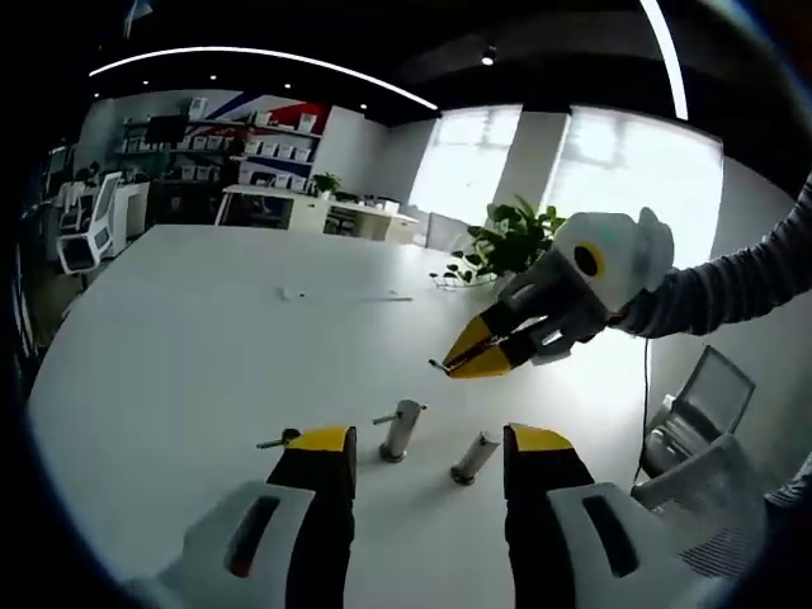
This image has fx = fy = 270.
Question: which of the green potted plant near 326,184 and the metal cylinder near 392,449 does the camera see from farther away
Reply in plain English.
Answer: That's the green potted plant.

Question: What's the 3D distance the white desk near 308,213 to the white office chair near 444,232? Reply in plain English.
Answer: I get 163.1 cm.

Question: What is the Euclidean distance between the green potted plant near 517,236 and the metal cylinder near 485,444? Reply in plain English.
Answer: It's about 73.1 cm.

